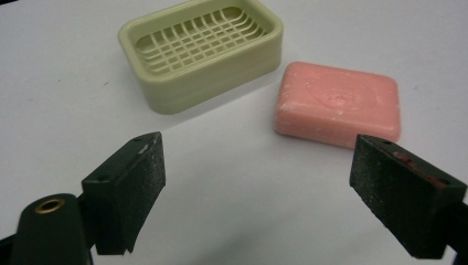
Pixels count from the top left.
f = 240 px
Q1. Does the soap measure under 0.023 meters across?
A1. No.

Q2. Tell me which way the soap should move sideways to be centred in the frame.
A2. Left.

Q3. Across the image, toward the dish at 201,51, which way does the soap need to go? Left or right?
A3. Left.

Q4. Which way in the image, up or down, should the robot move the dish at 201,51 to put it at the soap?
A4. Down.

